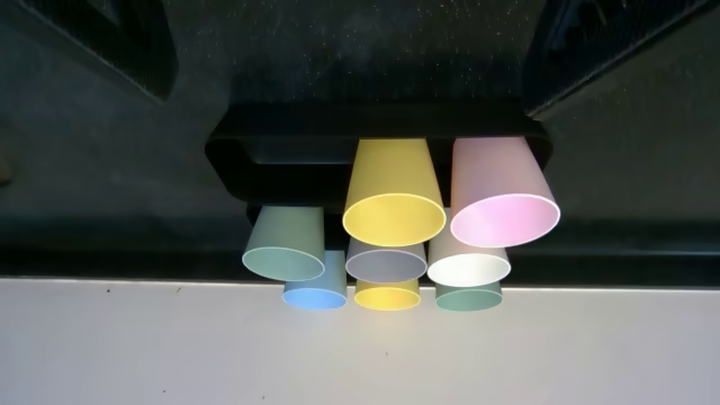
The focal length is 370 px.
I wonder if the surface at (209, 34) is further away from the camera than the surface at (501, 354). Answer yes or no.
no
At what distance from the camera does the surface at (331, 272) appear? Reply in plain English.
It's roughly 40.1 cm from the lens.
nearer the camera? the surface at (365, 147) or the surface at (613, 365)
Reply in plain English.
Pretty sure it's the surface at (365, 147).
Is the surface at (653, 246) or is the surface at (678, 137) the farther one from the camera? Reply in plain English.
The farther one is the surface at (653, 246).
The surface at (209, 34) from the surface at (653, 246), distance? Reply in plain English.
roughly 54.7 cm
